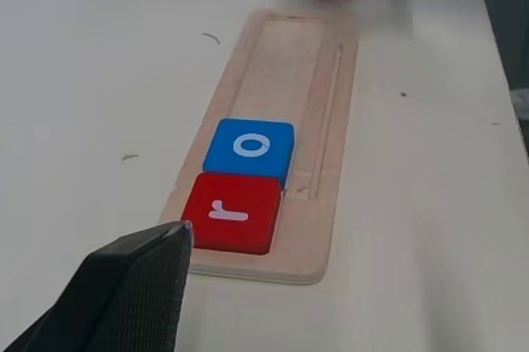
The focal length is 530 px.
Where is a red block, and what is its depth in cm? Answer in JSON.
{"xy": [230, 208], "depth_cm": 18.9}
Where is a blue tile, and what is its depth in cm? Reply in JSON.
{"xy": [247, 148], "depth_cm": 21.1}
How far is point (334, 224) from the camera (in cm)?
20.0
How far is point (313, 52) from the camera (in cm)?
27.6
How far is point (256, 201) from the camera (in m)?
0.192
